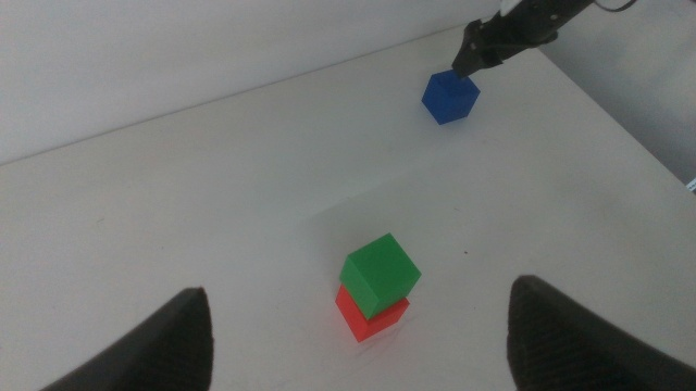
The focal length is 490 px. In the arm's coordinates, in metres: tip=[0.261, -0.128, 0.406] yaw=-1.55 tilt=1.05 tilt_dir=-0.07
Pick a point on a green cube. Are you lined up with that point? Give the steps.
Green cube: at (381, 275)
Spot straight below the gripper: below the picture
Gap right in the picture ≈ 0.058 m
Gap up in the picture ≈ 0.156 m
Picture right, in the arm's axes = (cos(yaw), sin(yaw)) = (cos(-1.55), sin(-1.55)) = (0.021, -1.000)
Picture up, in the arm's axes = (-sin(yaw), cos(yaw)) = (1.000, 0.021)
Move = gap right × picture right + gap up × picture up = 0.058 × (0.021, -1.000) + 0.156 × (1.000, 0.021) = (0.157, -0.055) m
New position = tip + move = (0.261, -0.128) + (0.157, -0.055) = (0.418, -0.183) m
Distance to move = √(0.157² + (-0.055)²) = 0.166 m
Lined up (within 0.02 m)? 0.166 ≥ 0.02, so no
